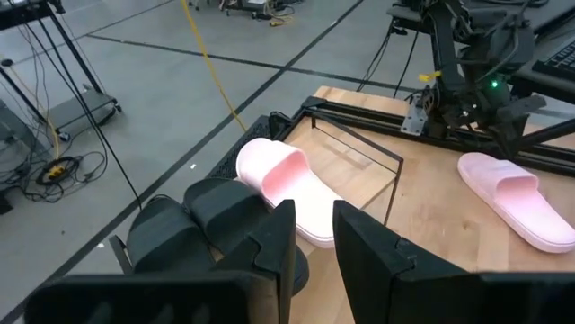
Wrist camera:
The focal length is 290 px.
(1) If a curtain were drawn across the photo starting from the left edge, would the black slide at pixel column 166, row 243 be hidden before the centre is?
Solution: yes
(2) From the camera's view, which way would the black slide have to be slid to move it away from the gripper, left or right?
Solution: left
